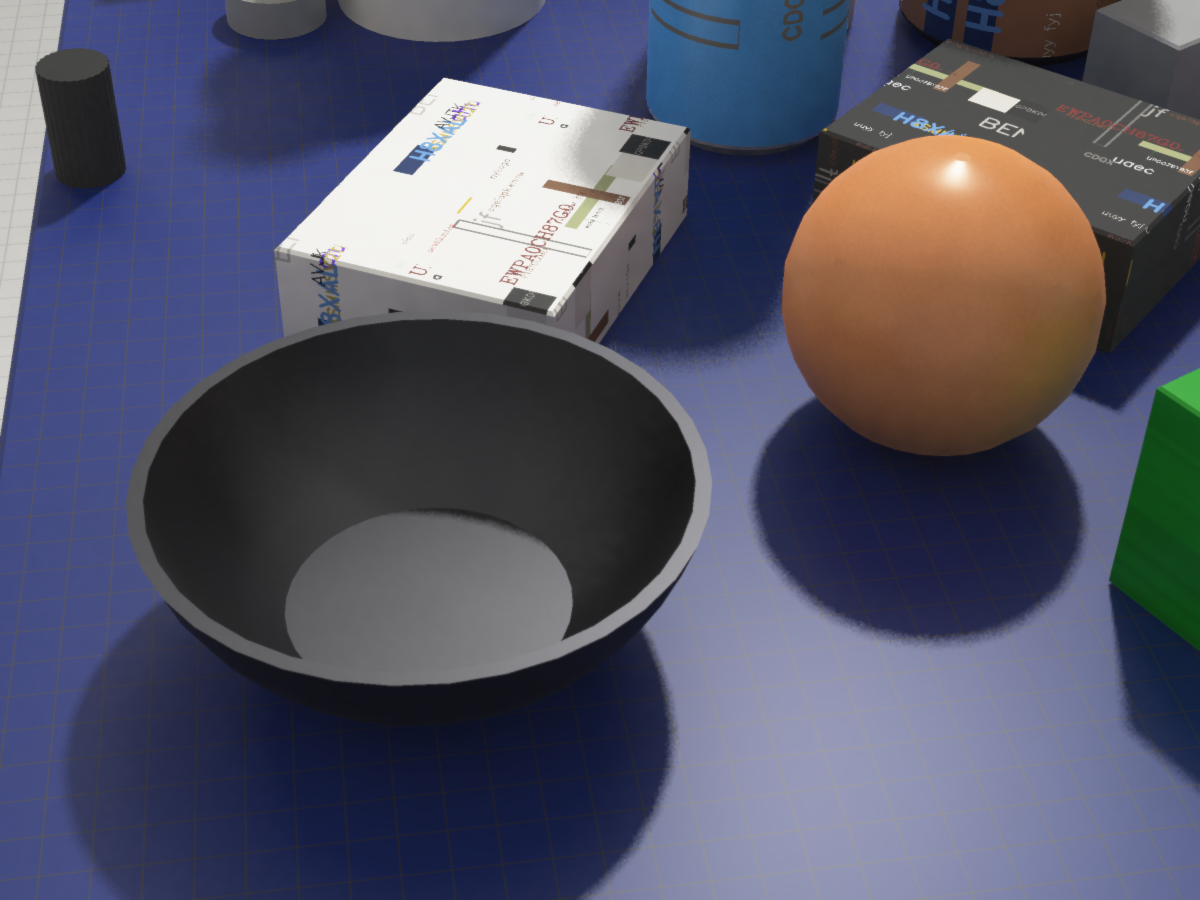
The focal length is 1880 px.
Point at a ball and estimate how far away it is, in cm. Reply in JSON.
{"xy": [943, 295], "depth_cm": 36.3}
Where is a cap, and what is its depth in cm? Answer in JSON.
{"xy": [81, 117], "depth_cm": 47.6}
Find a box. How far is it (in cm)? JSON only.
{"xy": [492, 215], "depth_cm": 43.2}
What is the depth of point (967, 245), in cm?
36.3
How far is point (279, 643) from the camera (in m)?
0.352
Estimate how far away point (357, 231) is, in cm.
42.6
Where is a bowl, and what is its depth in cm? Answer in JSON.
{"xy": [420, 513], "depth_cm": 38.4}
